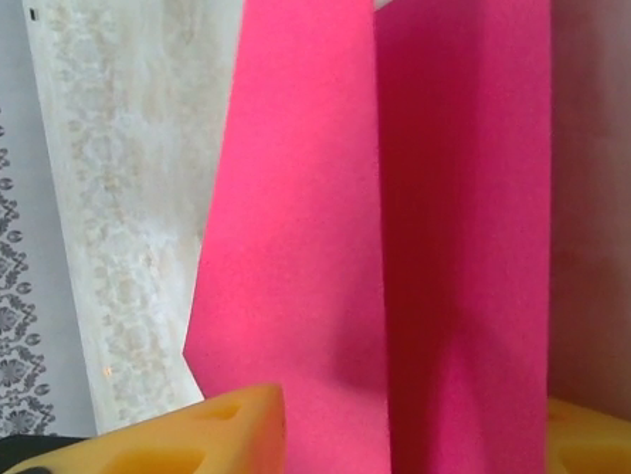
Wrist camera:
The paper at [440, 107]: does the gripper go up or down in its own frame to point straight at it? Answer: up
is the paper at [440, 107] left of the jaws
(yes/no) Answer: No
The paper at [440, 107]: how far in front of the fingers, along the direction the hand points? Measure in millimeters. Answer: 26
